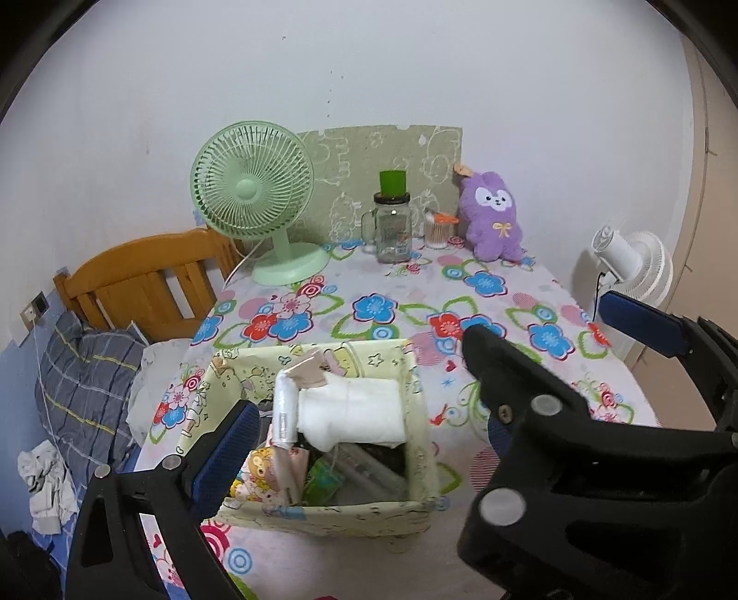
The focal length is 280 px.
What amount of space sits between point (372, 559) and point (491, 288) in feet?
1.525

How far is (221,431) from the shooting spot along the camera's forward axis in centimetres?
8.4

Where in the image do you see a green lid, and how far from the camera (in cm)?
(393, 184), 49.1 cm

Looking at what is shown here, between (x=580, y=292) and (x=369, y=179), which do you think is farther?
(x=580, y=292)

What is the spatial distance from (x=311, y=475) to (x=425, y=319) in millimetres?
290

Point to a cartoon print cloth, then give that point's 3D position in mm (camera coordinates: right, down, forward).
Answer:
[261, 471], at (-85, 115, 186)

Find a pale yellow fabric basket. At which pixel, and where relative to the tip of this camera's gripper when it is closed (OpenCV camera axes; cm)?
(323,510), offset (-2.9, 7.8, 1.1)

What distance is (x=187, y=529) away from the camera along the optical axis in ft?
0.137

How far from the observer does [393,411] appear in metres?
0.225

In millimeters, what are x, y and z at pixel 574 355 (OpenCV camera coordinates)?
(303, 50, 344)

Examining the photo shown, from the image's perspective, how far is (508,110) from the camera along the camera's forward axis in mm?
480

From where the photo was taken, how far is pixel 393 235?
53.7 centimetres

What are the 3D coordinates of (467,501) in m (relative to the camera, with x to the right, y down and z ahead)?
(0.090, 0.169, 0.218)

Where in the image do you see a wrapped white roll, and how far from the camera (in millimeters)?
(283, 415), 201 millimeters

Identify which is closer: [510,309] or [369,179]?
[510,309]

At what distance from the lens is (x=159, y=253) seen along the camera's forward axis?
62.0cm

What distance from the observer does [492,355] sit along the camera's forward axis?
8.2 centimetres

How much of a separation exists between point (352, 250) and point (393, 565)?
603mm

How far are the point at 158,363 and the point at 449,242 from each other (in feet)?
2.485

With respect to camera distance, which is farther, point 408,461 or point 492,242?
point 492,242

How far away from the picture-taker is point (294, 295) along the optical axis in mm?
515

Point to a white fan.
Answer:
(637,263)

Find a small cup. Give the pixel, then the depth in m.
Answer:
(438, 231), 0.602 m
